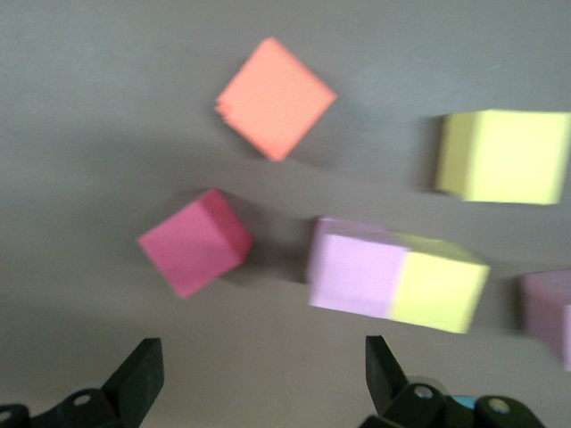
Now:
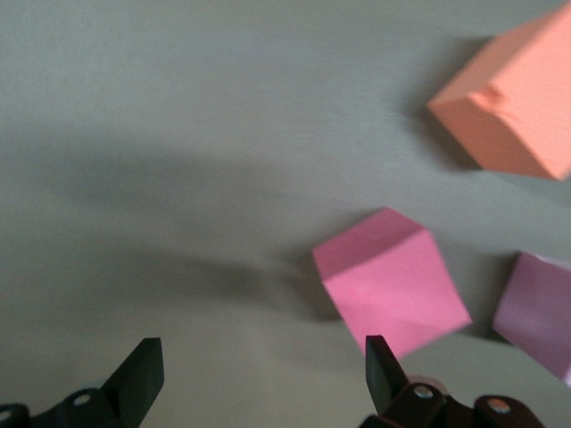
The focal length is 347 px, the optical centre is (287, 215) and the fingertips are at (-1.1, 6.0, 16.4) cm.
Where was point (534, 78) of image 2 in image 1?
[248, 94]
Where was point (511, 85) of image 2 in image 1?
[234, 100]
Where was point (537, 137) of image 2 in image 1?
[259, 133]
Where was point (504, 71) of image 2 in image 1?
[227, 92]
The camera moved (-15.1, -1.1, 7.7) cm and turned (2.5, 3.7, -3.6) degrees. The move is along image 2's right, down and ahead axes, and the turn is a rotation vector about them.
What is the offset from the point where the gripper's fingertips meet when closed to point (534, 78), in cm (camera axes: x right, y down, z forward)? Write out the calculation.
In image 1: (248, 94)
Lens distortion: small
With the camera's turn undone = (248, 94) rotated by (-2.5, -3.7, 3.6) degrees = (233, 107)
Parallax in x = 233 - 534 = -301 px
Pixels from centre = 233 - 287 = -54 px
Depth = (focal length * move right - pixels from centre * move ahead) / parallax = (347 * (-15.1) - (-54) * 7.7) / (-301) = (-5239.7 - (-415.8)) / (-301) = -4823.9 / (-301) = 16.0 cm
Right of the camera ≈ 11.6 cm
Down from the camera ≈ -6.4 cm
Offset = (right, down, depth) - fingertips = (11.6, -6.4, 16.0) - (-1.1, 6.0, 16.4) = (12.7, -12.4, -0.4) cm
Between the fingers? no
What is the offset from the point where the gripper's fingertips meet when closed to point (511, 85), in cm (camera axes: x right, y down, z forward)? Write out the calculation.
In image 1: (234, 100)
Lens distortion: small
With the camera's turn undone = (234, 100) rotated by (-2.5, -3.7, 3.6) degrees = (219, 112)
Parallax in x = 219 - 511 = -292 px
Pixels from centre = 219 - 287 = -68 px
Depth = (focal length * move right - pixels from centre * move ahead) / parallax = (347 * (-15.1) - (-68) * 7.7) / (-292) = (-5239.7 - (-523.6)) / (-292) = -4716.1 / (-292) = 16.2 cm
Right of the camera ≈ 10.6 cm
Down from the camera ≈ -6.2 cm
Offset = (right, down, depth) - fingertips = (10.6, -6.2, 16.2) - (-1.1, 6.0, 16.4) = (11.7, -12.2, -0.2) cm
Between the fingers? no
